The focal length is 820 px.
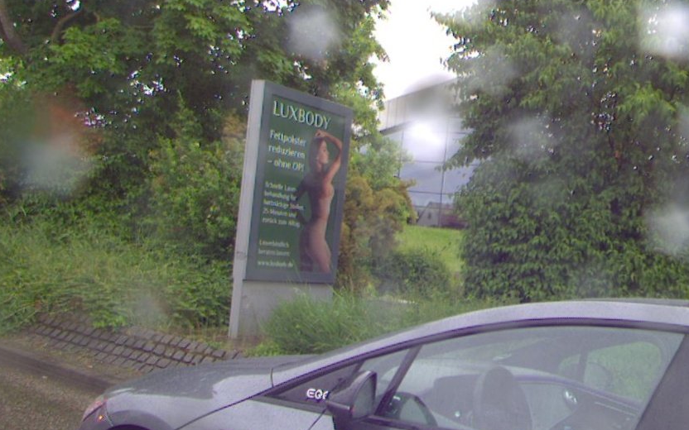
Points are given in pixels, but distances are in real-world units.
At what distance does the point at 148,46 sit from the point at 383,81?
12764mm

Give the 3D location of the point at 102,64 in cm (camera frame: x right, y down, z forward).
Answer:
(-298, -181, 1096)

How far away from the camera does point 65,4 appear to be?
13423 millimetres

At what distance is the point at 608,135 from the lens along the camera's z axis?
7.90 metres

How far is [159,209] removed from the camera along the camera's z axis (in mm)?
10612

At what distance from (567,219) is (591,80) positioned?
4.01 ft

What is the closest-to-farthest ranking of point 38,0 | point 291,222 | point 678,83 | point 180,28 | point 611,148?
point 678,83, point 611,148, point 291,222, point 180,28, point 38,0

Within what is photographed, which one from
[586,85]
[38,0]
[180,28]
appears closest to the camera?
[586,85]

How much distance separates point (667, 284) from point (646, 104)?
215 centimetres

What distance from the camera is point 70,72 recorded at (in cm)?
1133

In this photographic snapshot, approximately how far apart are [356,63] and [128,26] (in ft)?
12.5

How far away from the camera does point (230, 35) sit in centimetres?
1063

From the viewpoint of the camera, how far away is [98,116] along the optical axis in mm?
11936

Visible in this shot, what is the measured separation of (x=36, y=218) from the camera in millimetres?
11721

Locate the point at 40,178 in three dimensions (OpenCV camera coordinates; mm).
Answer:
(-3927, -446, 11496)

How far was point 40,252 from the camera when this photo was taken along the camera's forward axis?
9913 millimetres

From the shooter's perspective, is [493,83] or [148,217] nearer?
[493,83]

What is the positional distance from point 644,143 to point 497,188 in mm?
1540

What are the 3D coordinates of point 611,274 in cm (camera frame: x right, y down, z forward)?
(233, 50, 686)

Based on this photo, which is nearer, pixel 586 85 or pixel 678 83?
pixel 678 83

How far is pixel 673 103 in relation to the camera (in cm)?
640

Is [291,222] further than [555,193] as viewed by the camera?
Yes

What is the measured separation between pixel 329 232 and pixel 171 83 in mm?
3613
